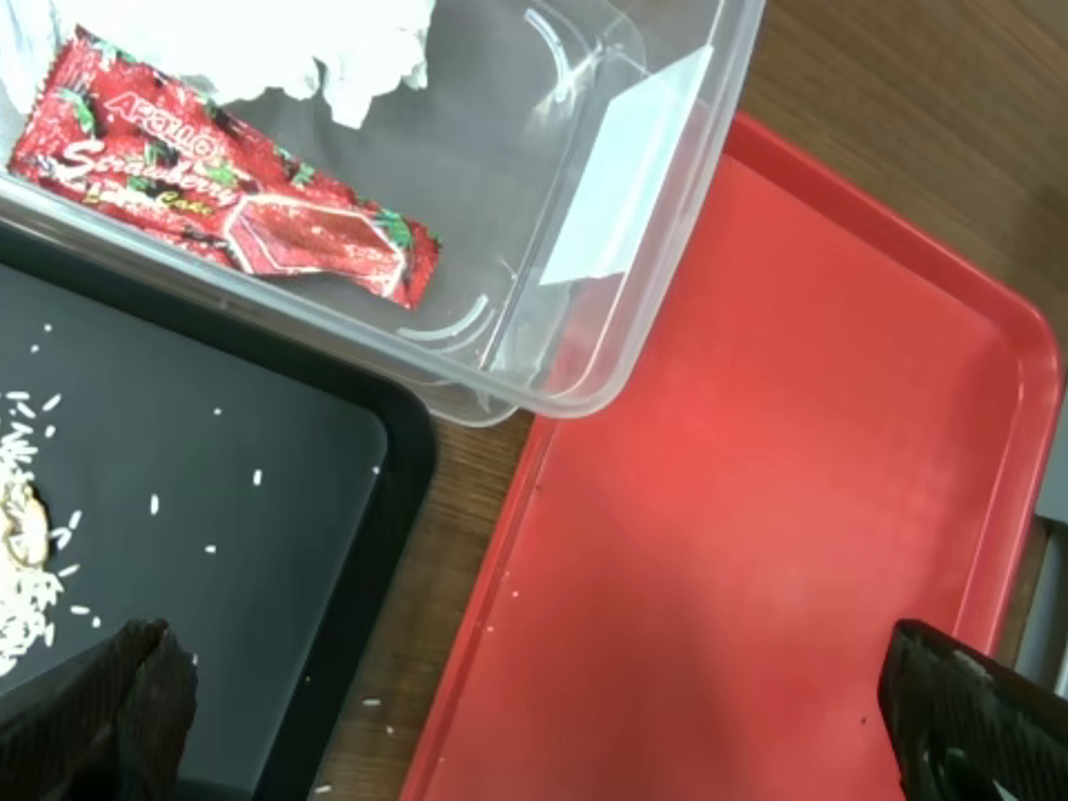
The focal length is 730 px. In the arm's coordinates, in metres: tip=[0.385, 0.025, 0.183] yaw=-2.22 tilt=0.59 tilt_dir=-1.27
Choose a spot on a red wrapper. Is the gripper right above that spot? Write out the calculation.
Red wrapper: pixel (127, 145)
Spot straight below the gripper: (350, 496)
Gap right in the picture ≈ -0.075 m
Gap up in the picture ≈ 0.119 m
Picture right, in the arm's axes = (cos(yaw), sin(yaw)) = (cos(-2.22), sin(-2.22)) = (-0.605, -0.797)
Picture up, in the arm's axes = (-sin(yaw), cos(yaw)) = (0.797, -0.605)
Move = gap right * picture right + gap up * picture up = -0.075 * (-0.605, -0.797) + 0.119 * (0.797, -0.605) = (0.140, -0.012) m
Target = tip + move = (0.385, 0.025) + (0.140, -0.012) = (0.525, 0.013) m
Length of the move = sqrt(0.140^2 + (-0.012)^2) = 0.141 m
Lined up (within 0.02 m)? 0.141 >= 0.02, so no
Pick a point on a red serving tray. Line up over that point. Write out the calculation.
Red serving tray: pixel (786, 501)
Spot straight below the gripper: (350, 496)
Gap right in the picture ≈ 0.208 m
Gap up in the picture ≈ -0.011 m
Picture right, in the arm's axes = (cos(yaw), sin(yaw)) = (cos(-2.22), sin(-2.22)) = (-0.605, -0.797)
Picture up, in the arm's axes = (-sin(yaw), cos(yaw)) = (0.797, -0.605)
Move = gap right * picture right + gap up * picture up = 0.208 * (-0.605, -0.797) + (-0.011) * (0.797, -0.605) = (-0.135, -0.159) m
Target = tip + move = (0.385, 0.025) + (-0.135, -0.159) = (0.250, -0.134) m
Length of the move = sqrt((-0.135)^2 + (-0.159)^2) = 0.209 m
Already lined up (within 0.02 m)? 0.209 >= 0.02, so no
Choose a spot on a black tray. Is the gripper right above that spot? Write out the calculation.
Black tray: pixel (147, 359)
Spot straight below the gripper: (350, 496)
Gap right in the picture ≈ -0.069 m
Gap up in the picture ≈ 0.049 m
Picture right, in the arm's axes = (cos(yaw), sin(yaw)) = (cos(-2.22), sin(-2.22)) = (-0.605, -0.797)
Picture up, in the arm's axes = (-sin(yaw), cos(yaw)) = (0.797, -0.605)
Move = gap right * picture right + gap up * picture up = -0.069 * (-0.605, -0.797) + 0.049 * (0.797, -0.605) = (0.081, 0.025) m
Target = tip + move = (0.385, 0.025) + (0.081, 0.025) = (0.466, 0.050) m
Length of the move = sqrt(0.081^2 + 0.025^2) = 0.085 m
Lined up (within 0.02 m)? 0.085 >= 0.02, so no
